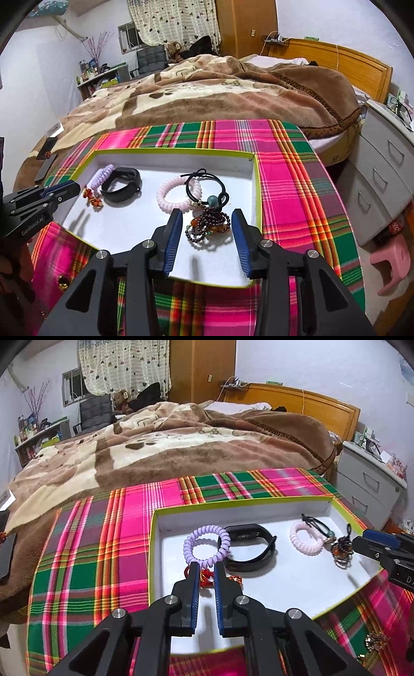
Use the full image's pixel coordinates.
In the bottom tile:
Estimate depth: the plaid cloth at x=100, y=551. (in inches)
7.0 in
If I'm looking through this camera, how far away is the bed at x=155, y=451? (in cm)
56.8 cm
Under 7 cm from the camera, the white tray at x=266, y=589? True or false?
False
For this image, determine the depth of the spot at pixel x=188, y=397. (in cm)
163.7 cm
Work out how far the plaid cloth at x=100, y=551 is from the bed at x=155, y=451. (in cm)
47.1 cm
